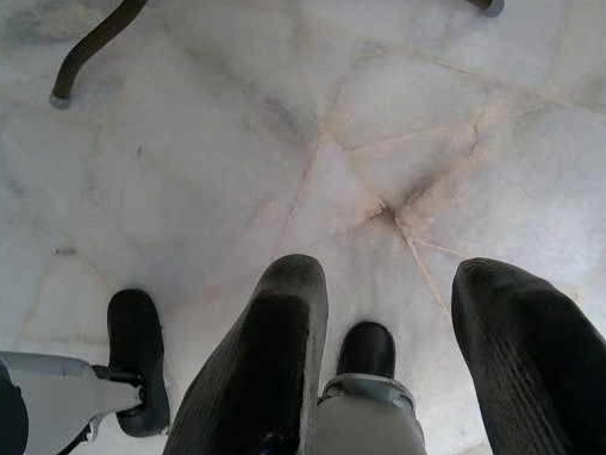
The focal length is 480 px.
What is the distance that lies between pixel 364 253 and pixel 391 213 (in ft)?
0.21

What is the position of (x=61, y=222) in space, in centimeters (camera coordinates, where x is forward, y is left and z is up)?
(70.1, 34.7, 0.7)

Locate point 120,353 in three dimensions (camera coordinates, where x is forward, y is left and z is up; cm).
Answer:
(63.3, 23.9, -16.5)

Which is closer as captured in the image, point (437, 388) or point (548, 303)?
point (548, 303)

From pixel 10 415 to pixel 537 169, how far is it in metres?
0.62

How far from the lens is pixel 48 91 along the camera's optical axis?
2.371 feet

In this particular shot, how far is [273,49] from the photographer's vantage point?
682mm

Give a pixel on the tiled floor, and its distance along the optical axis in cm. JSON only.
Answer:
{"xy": [292, 139], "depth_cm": 66.6}

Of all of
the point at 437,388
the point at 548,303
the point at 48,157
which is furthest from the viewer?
the point at 48,157

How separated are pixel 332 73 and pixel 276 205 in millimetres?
198

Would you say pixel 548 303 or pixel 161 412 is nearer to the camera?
pixel 548 303

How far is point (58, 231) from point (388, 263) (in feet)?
1.55

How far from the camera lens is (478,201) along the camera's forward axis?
62.5cm

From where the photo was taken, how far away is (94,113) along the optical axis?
2.328 feet

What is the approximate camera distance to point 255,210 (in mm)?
664

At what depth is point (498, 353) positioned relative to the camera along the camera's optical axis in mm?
74

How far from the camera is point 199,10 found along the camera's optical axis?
2.305 feet

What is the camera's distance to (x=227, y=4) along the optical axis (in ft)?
2.29
